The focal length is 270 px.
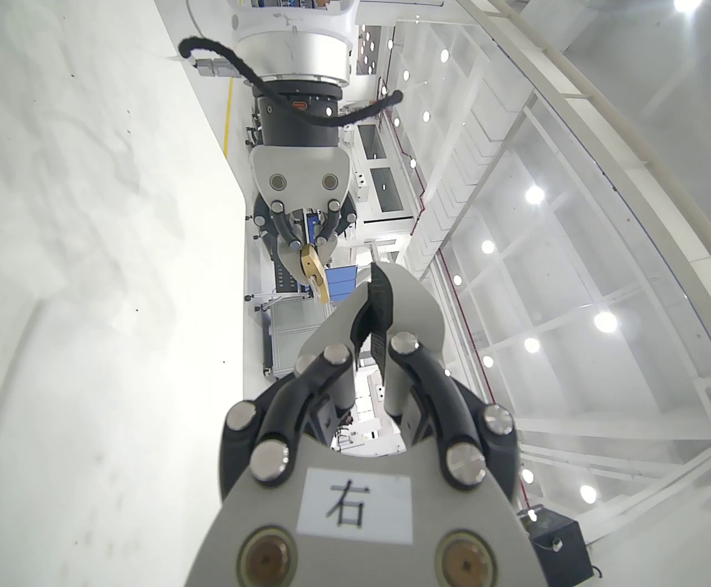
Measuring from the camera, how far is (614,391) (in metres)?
2.836

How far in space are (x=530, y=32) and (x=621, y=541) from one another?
540.7 cm

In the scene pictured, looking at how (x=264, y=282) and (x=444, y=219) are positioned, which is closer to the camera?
(x=264, y=282)

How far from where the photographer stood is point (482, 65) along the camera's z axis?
11.738 ft

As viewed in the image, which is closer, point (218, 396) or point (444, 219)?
point (218, 396)

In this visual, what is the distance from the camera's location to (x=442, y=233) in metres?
5.318

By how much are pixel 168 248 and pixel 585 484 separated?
509.9 centimetres

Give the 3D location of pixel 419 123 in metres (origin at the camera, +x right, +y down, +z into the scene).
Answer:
(1.122, -3.136, 5.339)

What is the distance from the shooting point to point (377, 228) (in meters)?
6.347

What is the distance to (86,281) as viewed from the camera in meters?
0.184

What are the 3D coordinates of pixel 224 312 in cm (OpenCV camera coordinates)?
(-23.2, 5.5, 43.4)

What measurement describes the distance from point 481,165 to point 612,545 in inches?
184.78

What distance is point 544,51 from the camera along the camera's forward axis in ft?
9.095

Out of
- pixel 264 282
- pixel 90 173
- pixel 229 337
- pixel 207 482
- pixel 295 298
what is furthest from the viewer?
pixel 264 282

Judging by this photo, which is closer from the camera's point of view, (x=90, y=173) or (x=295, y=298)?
(x=90, y=173)

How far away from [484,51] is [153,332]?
4.894 metres

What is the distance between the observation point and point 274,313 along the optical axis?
9.867 ft

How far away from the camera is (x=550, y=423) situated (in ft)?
12.217

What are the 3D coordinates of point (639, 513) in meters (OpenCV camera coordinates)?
(2.833, 2.439, 2.392)

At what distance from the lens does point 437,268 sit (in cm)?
593.6

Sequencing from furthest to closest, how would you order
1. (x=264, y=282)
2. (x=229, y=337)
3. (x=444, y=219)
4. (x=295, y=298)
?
1. (x=444, y=219)
2. (x=264, y=282)
3. (x=295, y=298)
4. (x=229, y=337)

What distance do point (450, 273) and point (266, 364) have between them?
419.2 cm

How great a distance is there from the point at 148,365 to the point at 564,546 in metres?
3.341
